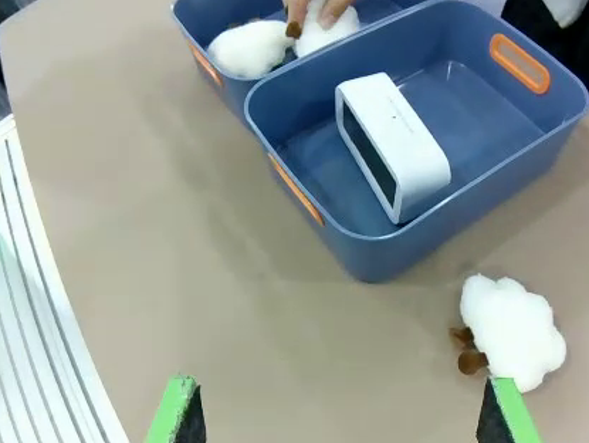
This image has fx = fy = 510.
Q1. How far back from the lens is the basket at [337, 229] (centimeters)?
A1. 37.7 centimeters

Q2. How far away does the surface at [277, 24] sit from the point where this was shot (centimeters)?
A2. 56.4 centimeters

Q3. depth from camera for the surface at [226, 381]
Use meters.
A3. 0.418 meters

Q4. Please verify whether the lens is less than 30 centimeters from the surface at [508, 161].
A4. no

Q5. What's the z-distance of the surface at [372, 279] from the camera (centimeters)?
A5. 43.2 centimeters

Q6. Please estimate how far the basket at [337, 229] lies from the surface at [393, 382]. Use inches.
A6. 5.3 inches

